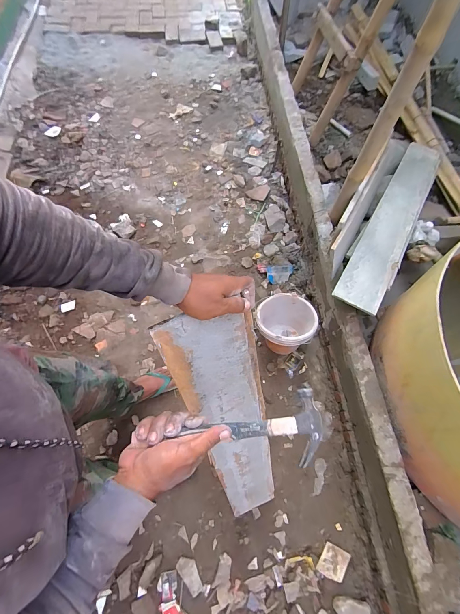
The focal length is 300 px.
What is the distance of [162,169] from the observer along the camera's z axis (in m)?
1.888

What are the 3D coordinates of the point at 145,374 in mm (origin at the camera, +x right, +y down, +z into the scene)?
(-372, 300, 1314)

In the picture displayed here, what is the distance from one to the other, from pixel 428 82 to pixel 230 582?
3.076m

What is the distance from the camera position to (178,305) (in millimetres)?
439

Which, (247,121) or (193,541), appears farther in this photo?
(247,121)

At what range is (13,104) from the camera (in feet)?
6.389

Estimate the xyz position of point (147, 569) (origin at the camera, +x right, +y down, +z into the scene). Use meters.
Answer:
(-0.303, 0.960, 1.076)

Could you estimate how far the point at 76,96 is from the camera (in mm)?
2144

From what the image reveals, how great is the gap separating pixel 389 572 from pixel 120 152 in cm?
241.0

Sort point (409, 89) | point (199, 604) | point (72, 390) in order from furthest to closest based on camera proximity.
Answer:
point (199, 604), point (409, 89), point (72, 390)

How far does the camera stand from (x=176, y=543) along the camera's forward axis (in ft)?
3.647

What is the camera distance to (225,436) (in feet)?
1.372

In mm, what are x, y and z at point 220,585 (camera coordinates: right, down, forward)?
(-32, 993, 1047)

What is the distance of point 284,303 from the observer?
1.365 m

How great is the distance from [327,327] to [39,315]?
4.523ft

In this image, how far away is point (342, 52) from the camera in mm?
1478

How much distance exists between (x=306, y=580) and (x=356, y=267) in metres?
1.165

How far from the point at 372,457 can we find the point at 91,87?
2850mm

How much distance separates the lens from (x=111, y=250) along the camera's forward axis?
1.238ft

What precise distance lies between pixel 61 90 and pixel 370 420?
110.82 inches

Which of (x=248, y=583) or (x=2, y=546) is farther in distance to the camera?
(x=248, y=583)

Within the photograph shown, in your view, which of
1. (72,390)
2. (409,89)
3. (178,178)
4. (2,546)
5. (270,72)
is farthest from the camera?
(270,72)

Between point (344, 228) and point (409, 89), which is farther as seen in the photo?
point (344, 228)
